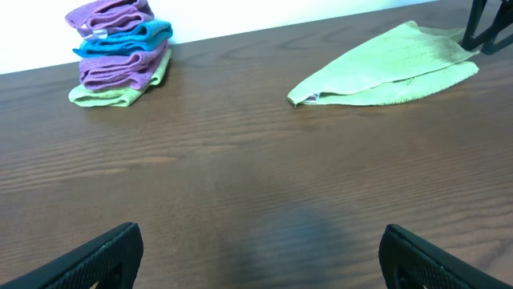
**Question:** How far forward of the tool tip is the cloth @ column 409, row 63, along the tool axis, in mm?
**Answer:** 342 millimetres.

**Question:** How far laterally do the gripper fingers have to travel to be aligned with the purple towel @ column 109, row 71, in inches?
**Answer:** Left: 9.0 inches.

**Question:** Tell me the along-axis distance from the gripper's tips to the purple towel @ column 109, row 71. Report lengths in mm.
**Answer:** 336 millimetres.

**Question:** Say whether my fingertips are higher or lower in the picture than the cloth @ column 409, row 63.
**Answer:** Lower.

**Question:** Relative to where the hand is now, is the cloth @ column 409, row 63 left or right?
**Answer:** Right.

